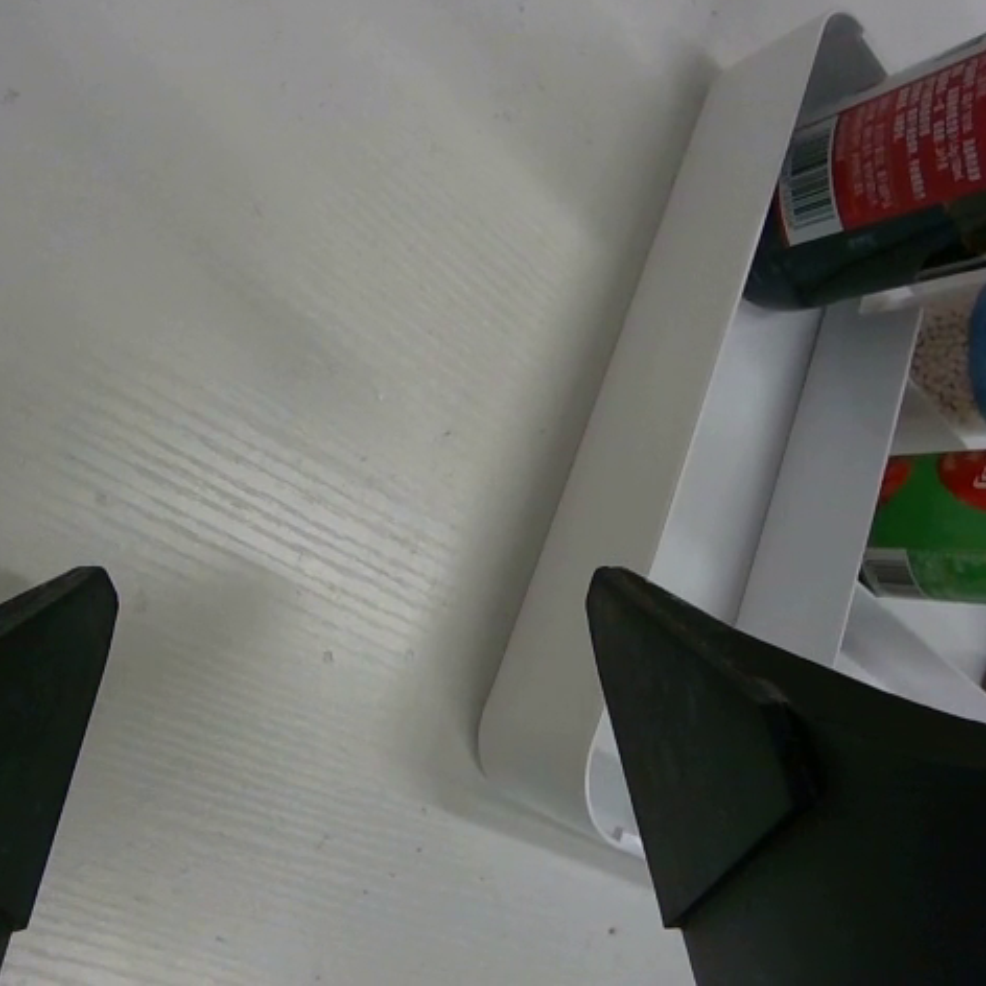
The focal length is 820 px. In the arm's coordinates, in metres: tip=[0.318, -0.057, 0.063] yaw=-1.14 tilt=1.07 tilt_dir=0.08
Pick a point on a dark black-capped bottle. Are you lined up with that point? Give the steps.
Dark black-capped bottle: at (920, 180)
Spot straight below the gripper: (238, 583)
Gap right in the picture ≈ 0.170 m
Gap up in the picture ≈ 0.111 m
Picture right, in the arm's axes = (cos(yaw), sin(yaw)) = (cos(-1.14), sin(-1.14)) = (0.418, -0.909)
Picture up, in the arm's axes = (-sin(yaw), cos(yaw)) = (0.909, 0.418)
Move = gap right * picture right + gap up * picture up = 0.170 * (0.418, -0.909) + 0.111 * (0.909, 0.418) = (0.172, -0.108) m
Target = tip + move = (0.318, -0.057) + (0.172, -0.108) = (0.490, -0.165) m
Distance to move = sqrt(0.172^2 + (-0.108)^2) = 0.203 m
Lined up (within 0.02 m)? 0.203 >= 0.02, so no
